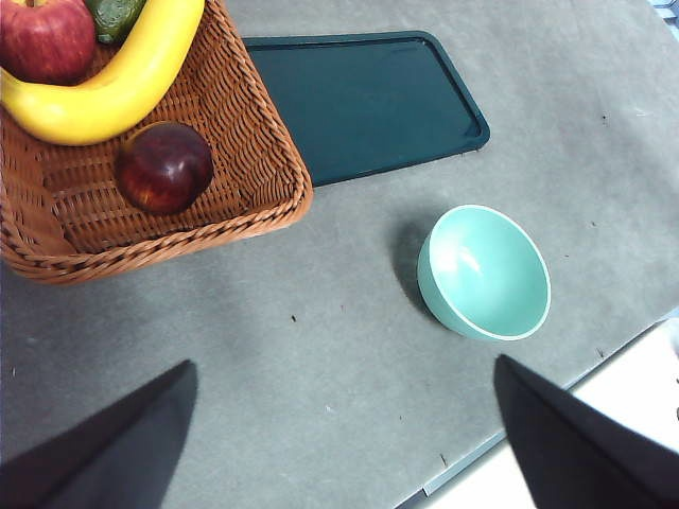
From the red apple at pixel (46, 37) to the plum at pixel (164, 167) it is 11.3 cm.
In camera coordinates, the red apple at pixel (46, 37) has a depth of 31.0 cm.
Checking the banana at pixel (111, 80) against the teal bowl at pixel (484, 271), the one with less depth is the banana.
